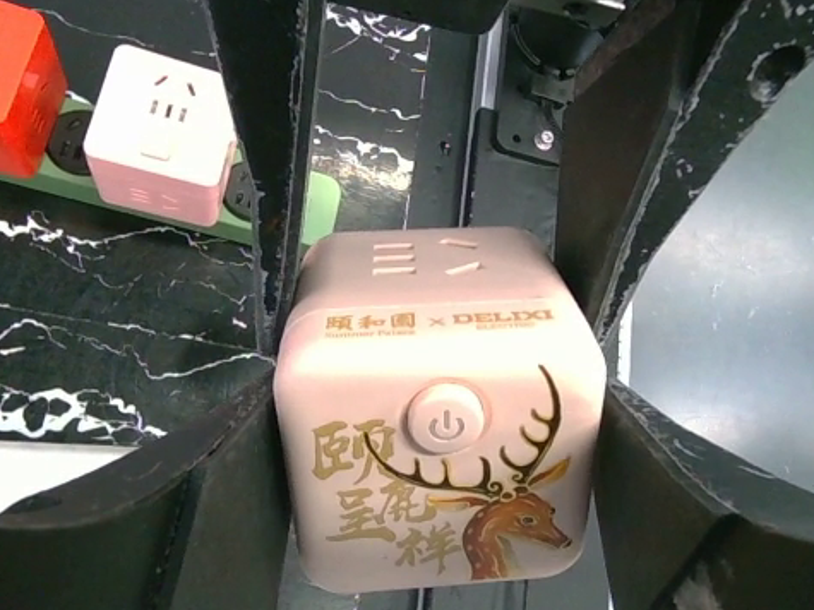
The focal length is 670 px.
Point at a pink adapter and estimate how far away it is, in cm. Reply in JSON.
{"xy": [439, 381], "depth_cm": 11.0}
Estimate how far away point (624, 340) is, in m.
0.473
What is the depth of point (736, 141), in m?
0.110
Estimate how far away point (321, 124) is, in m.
0.432
